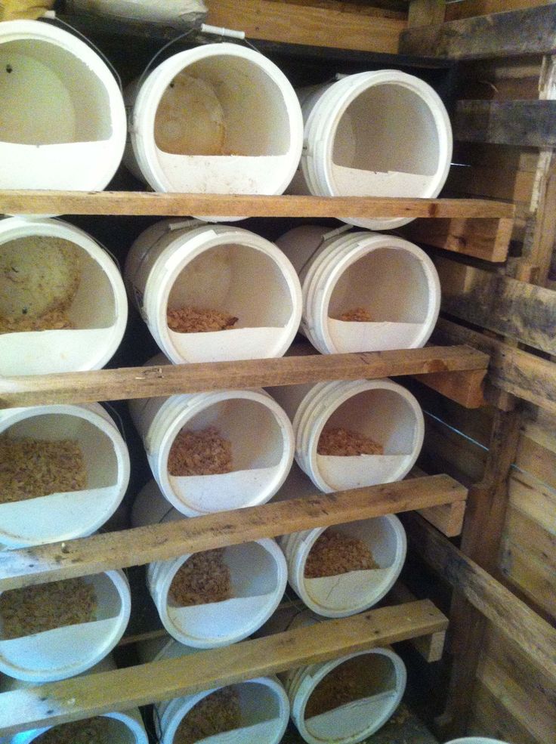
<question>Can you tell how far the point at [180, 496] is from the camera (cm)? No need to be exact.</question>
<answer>184</answer>
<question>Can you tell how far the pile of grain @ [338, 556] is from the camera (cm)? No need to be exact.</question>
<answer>211</answer>
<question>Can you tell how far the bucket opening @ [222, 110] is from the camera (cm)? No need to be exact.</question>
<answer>192</answer>
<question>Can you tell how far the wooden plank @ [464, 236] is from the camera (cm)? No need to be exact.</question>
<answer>190</answer>
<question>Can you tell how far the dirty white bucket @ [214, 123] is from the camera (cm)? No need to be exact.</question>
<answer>190</answer>
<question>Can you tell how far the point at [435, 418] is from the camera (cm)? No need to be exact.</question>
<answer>222</answer>
